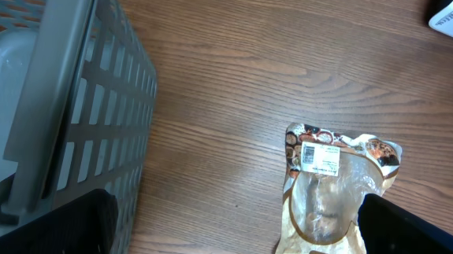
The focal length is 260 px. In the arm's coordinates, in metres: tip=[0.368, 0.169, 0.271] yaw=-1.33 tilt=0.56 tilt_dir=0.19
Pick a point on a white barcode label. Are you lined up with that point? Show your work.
White barcode label: pixel (319, 154)
Where the gripper would land: (229, 157)
Error right in the picture ~ 0.120 m
Error up in the picture ~ 0.007 m
Picture right, in the arm's axes = (cos(yaw), sin(yaw)) = (cos(-1.33), sin(-1.33)) = (0.238, -0.971)
Picture up, in the arm's axes = (-sin(yaw), cos(yaw)) = (0.971, 0.238)
Move = error right * picture right + error up * picture up = 0.120 * (0.238, -0.971) + 0.007 * (0.971, 0.238) = (0.035, -0.115) m
New position = tip + move = (0.368, 0.169) + (0.035, -0.115) = (0.403, 0.054) m
Length of the move = sqrt(0.035**2 + (-0.115)**2) = 0.120 m
Lined up (within 0.02 m)? 0.120 >= 0.02, so no
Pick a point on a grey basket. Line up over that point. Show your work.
Grey basket: pixel (69, 71)
Where the gripper would land: (229, 157)
Error right in the picture ~ -0.069 m
Error up in the picture ~ 0.052 m
Picture right, in the arm's axes = (cos(yaw), sin(yaw)) = (cos(-1.33), sin(-1.33)) = (0.238, -0.971)
Picture up, in the arm's axes = (-sin(yaw), cos(yaw)) = (0.971, 0.238)
Move = error right * picture right + error up * picture up = -0.069 * (0.238, -0.971) + 0.052 * (0.971, 0.238) = (0.034, 0.079) m
New position = tip + move = (0.368, 0.169) + (0.034, 0.079) = (0.402, 0.248) m
Length of the move = sqrt(0.034**2 + 0.079**2) = 0.086 m
Lined up before the move (within 0.02 m)? 0.086 >= 0.02, so no
